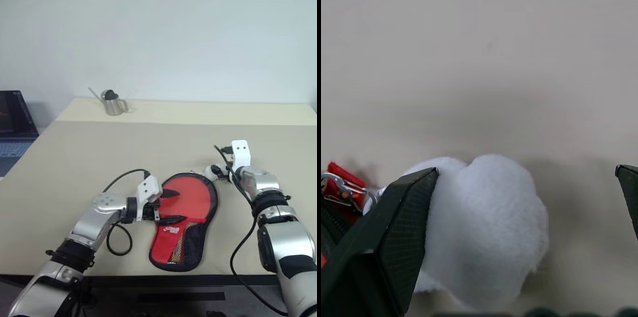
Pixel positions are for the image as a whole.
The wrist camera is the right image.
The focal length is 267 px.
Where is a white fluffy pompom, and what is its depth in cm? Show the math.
Location: (484, 222)
Endpoints: (426, 237), (547, 224)
Span in the image = √((547 - 426)² + (237 - 224)²) = 122 px
Actual span ≈ 4.4 cm
Distance = focal length · actual span / span in the image = 267 · 4.4 / 122 = 9.6 cm
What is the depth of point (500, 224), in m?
0.091
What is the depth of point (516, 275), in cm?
8.9
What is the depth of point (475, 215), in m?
0.087
